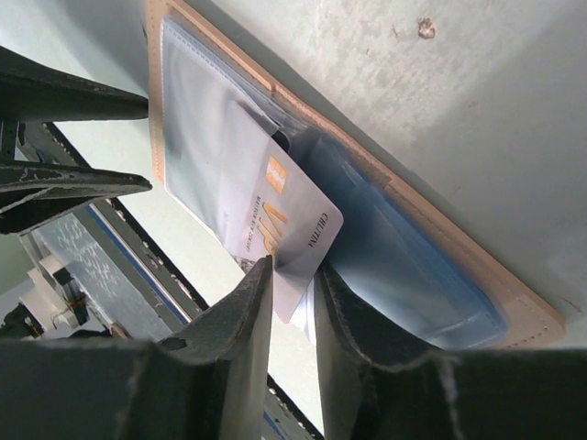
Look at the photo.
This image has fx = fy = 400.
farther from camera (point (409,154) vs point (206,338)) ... Point (409,154)
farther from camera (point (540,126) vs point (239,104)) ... Point (239,104)
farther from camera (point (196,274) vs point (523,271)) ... Point (196,274)
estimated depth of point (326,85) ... 11 cm
